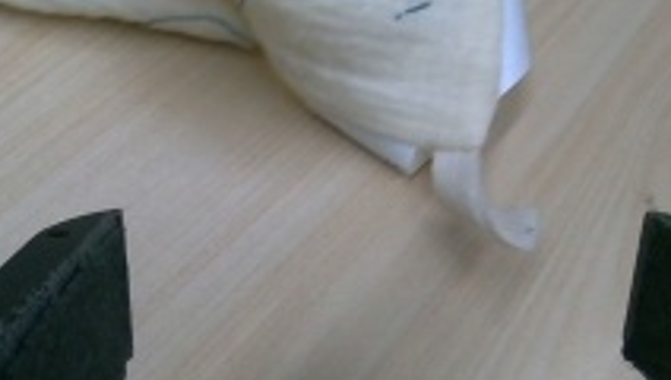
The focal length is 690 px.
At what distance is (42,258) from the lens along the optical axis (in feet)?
0.264

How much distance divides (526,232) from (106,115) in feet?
0.350

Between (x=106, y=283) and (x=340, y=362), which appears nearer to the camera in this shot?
(x=106, y=283)

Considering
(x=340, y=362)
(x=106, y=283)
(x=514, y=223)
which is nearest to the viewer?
(x=106, y=283)

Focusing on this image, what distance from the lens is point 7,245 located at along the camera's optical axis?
14.3 cm

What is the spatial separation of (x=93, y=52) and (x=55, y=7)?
1.3 cm

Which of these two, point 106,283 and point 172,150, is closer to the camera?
point 106,283

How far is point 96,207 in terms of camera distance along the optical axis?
0.497 feet

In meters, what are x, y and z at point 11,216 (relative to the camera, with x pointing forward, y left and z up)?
(0.146, 0.070, -0.006)

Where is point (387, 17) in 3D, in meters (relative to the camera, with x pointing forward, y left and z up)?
(0.155, -0.012, 0.038)

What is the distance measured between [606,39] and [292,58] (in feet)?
0.358

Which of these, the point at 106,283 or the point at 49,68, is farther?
the point at 49,68

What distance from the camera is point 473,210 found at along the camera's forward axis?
0.166m

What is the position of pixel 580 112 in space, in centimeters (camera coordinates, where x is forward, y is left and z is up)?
(19.6, -6.9, 2.2)

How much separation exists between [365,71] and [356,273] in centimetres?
4.6

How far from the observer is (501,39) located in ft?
0.559

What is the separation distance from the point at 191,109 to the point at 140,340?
5.9 cm

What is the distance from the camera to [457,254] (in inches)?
6.53

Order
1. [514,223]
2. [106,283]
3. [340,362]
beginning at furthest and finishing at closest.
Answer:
[514,223] → [340,362] → [106,283]

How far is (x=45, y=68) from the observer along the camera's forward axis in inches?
6.53

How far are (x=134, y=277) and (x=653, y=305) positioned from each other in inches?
3.96

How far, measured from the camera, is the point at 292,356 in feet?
0.477

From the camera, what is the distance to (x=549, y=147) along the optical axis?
18.8 cm
